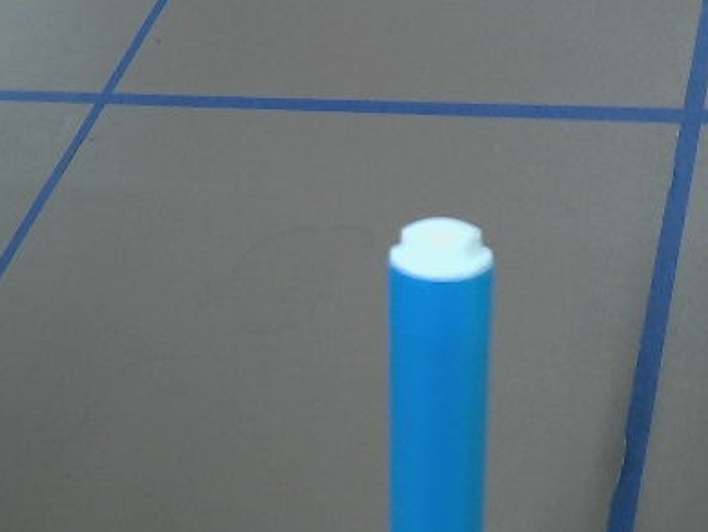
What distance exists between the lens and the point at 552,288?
1.346 feet

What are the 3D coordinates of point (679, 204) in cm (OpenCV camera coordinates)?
(16.1, -3.0, 41.2)

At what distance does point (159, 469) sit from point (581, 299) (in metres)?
0.226

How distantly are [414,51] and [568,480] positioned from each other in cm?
28.9

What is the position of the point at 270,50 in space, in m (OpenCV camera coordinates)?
(-0.058, -0.150, 0.578)

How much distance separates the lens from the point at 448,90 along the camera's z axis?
0.503m

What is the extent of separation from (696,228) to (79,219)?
37.3 cm

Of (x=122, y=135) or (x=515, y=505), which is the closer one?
(x=515, y=505)

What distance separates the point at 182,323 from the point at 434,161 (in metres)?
0.169

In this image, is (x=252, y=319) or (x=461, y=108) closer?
(x=252, y=319)

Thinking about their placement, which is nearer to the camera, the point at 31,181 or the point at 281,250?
the point at 281,250

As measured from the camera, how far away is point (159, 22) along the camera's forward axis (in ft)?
2.094

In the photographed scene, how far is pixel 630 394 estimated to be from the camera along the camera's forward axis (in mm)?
371

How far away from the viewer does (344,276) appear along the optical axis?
0.455 meters

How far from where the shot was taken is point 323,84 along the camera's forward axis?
0.542m

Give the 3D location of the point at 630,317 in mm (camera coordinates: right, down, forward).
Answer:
(128, 24, 389)

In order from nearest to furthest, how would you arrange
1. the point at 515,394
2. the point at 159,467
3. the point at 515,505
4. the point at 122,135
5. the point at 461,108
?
1. the point at 515,505
2. the point at 515,394
3. the point at 159,467
4. the point at 461,108
5. the point at 122,135

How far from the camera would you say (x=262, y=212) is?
0.499 m

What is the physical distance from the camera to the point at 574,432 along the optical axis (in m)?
0.370

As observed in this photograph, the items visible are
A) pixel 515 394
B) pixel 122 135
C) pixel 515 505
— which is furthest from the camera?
pixel 122 135

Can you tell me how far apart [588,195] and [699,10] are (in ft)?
0.459

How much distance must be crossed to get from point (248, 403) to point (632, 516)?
191 millimetres

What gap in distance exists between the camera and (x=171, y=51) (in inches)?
24.13
